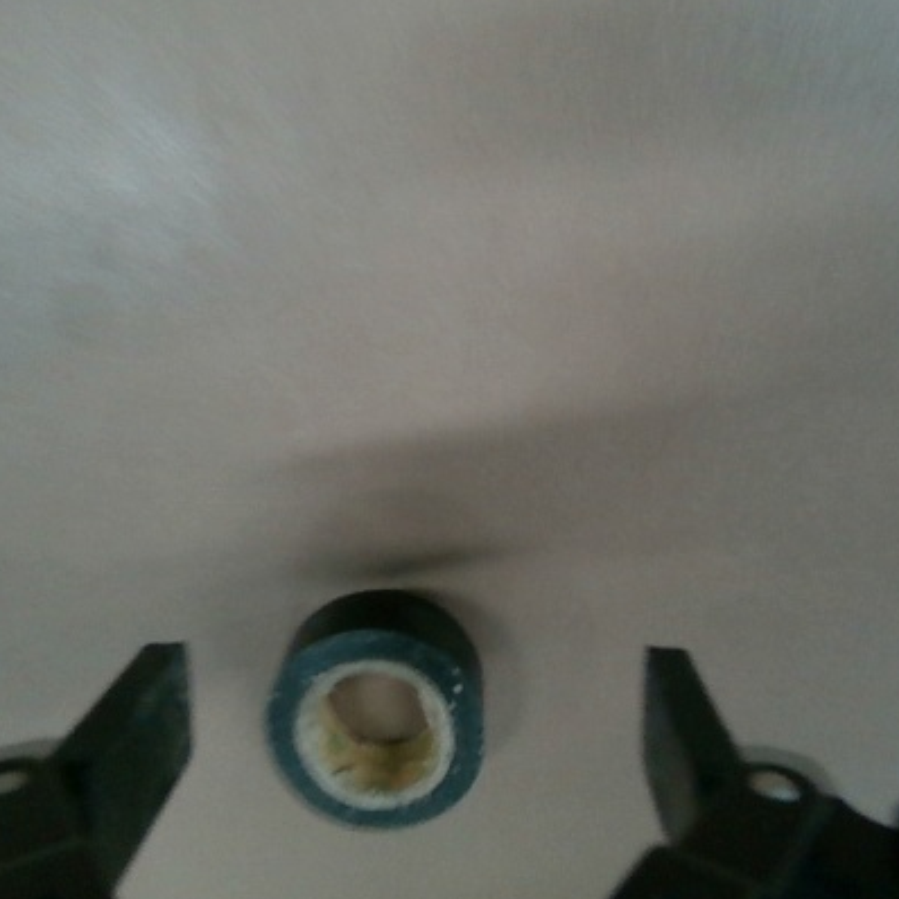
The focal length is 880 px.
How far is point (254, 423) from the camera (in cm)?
19.2
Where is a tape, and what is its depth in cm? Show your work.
Pixel: (376, 710)
Edge pixels: (374, 592), (374, 827)
Size in the image = 827 - 592 = 235 px
True size ≈ 5.4 cm
Distance from the camera = focal length × true size / size in the image = 880 × 5.4 / 235 = 20.2 cm
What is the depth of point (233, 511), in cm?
19.8
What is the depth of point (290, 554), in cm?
20.1
